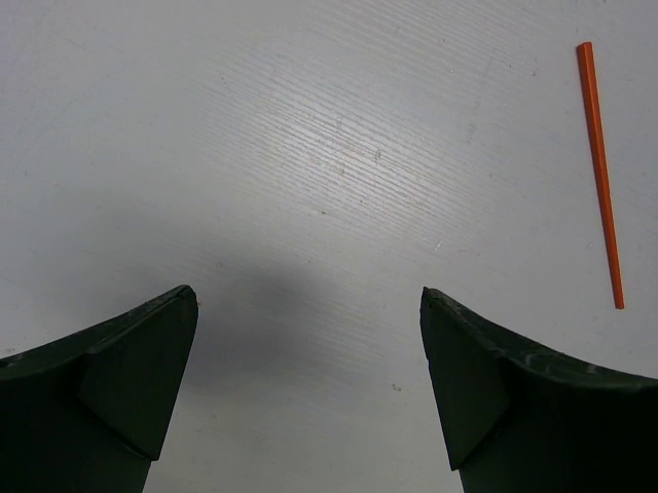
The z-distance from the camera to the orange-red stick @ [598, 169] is 10.8 in.
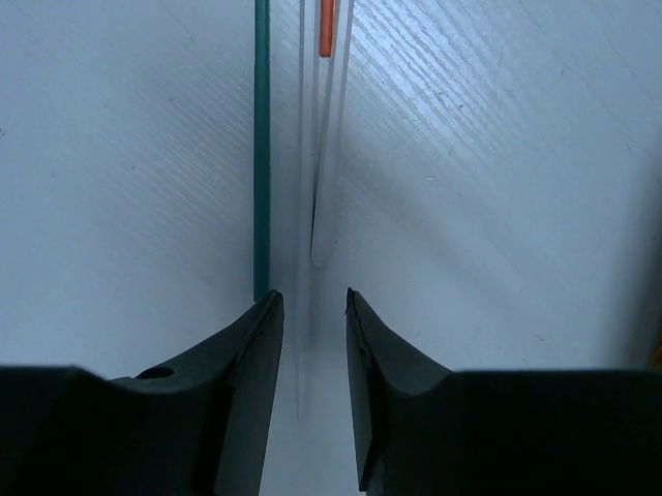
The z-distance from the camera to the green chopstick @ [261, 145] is 6.7 in.
